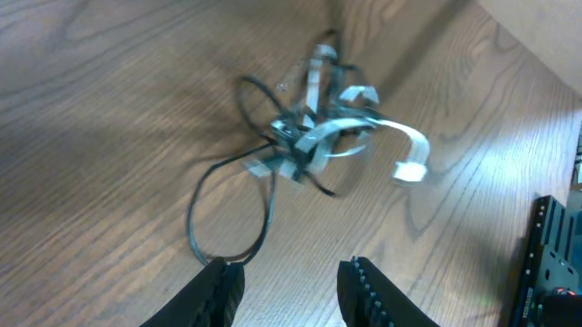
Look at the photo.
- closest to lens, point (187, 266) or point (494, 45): point (187, 266)
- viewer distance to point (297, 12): 481 millimeters
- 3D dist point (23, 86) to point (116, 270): 207 millimeters
